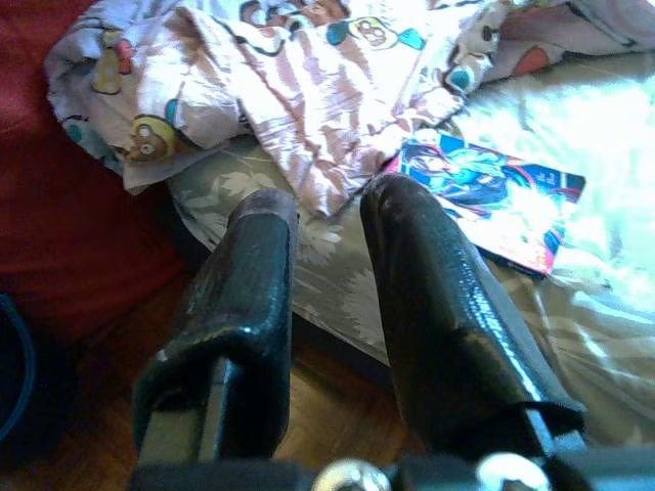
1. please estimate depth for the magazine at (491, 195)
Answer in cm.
45 cm
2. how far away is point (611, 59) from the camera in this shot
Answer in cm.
60 cm
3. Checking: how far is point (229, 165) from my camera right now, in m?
0.53 m
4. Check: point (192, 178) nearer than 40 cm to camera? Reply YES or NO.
NO
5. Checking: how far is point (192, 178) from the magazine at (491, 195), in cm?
38 cm
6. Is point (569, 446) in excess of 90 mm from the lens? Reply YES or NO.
NO
